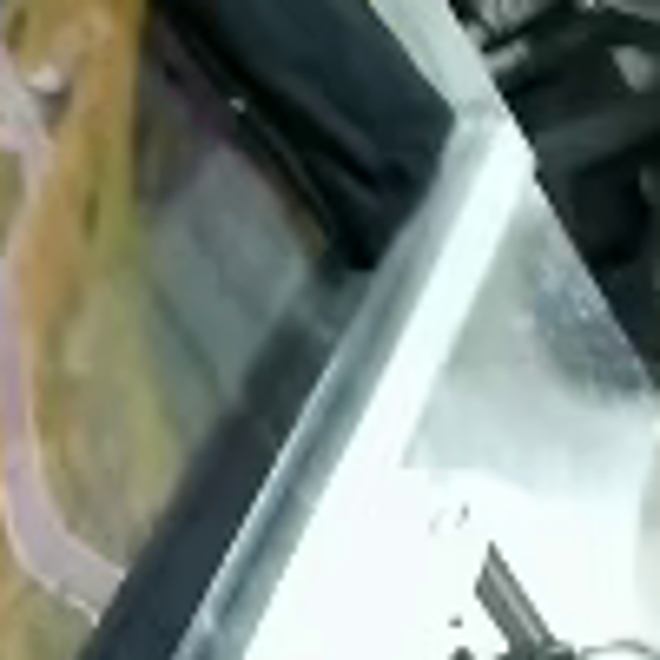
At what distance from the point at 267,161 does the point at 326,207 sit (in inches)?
2.20

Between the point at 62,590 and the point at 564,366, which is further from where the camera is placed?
the point at 564,366

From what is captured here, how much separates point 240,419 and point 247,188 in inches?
5.70

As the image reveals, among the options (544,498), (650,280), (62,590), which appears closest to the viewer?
(62,590)

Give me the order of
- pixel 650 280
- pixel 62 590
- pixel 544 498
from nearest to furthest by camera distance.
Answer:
pixel 62 590 < pixel 544 498 < pixel 650 280

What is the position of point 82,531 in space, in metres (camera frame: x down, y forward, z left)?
(0.089, 0.698, 0.110)

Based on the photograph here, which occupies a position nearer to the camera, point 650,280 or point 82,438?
point 82,438

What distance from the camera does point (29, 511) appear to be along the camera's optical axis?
2.213ft

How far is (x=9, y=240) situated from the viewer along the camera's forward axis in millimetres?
720

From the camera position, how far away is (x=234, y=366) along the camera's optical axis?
2.738 ft

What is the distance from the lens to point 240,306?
0.855 m

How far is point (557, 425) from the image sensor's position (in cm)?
113.0

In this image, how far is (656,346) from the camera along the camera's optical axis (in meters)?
2.117

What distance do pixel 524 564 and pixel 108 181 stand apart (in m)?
0.405

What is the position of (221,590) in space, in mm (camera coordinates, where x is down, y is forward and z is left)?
(127, 766, 53)

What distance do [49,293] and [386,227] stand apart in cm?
32.2

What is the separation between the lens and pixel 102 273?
76.8 centimetres

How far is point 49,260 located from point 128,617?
16.9cm

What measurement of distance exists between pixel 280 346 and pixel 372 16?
0.265 metres

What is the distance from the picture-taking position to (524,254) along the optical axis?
118.5 centimetres

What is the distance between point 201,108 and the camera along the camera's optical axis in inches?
34.85

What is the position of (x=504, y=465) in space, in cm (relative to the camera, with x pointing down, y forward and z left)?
(9.0, 105.3, -11.6)

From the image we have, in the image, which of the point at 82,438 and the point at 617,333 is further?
the point at 617,333
